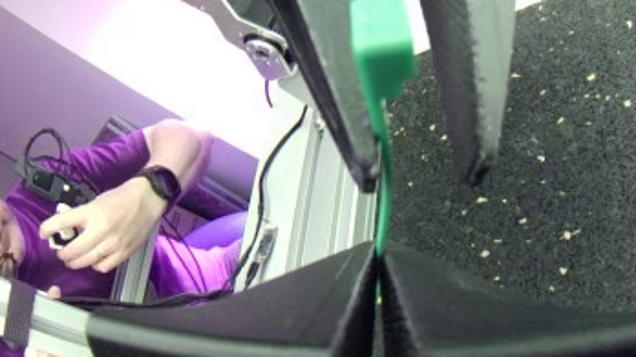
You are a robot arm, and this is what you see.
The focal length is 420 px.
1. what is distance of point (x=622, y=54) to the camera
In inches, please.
8.6 inches
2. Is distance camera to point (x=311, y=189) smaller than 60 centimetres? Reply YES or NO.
YES
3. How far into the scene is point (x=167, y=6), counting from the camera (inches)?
53.7 inches
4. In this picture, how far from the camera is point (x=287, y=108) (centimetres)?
56.3 centimetres
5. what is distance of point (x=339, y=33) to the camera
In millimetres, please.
67 millimetres
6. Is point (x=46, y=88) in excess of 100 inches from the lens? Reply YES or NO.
NO
